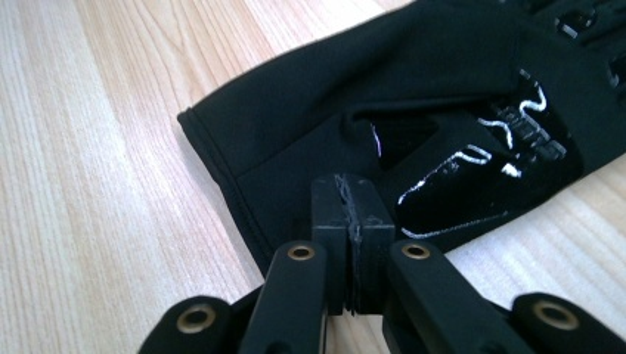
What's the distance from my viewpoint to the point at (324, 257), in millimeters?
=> 69 mm.
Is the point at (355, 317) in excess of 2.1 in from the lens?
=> Yes.
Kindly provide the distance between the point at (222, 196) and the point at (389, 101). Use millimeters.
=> 67 mm.
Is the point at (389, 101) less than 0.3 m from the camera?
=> Yes.
